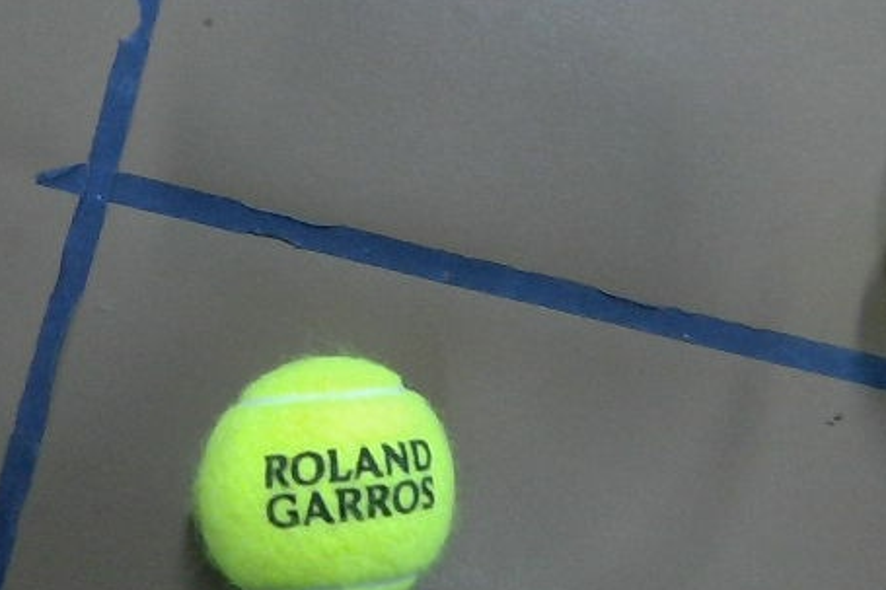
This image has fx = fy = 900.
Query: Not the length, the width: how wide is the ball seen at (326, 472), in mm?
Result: 65
